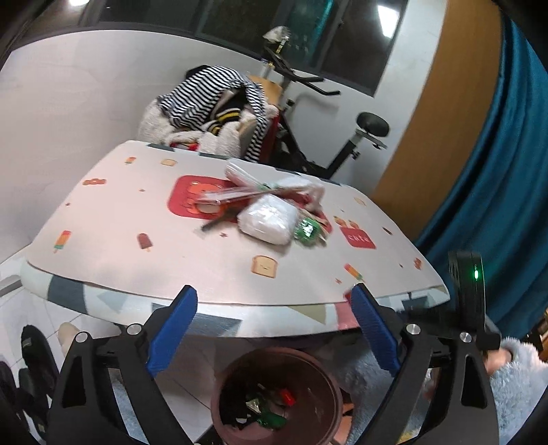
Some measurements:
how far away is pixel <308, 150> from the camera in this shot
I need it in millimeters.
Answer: 1478 mm
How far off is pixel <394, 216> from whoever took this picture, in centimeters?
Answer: 82 cm
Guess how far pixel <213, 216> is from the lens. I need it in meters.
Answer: 0.40 m
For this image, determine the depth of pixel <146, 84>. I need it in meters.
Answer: 0.75 m
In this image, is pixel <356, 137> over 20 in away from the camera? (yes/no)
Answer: yes
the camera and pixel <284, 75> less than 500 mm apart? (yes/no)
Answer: no
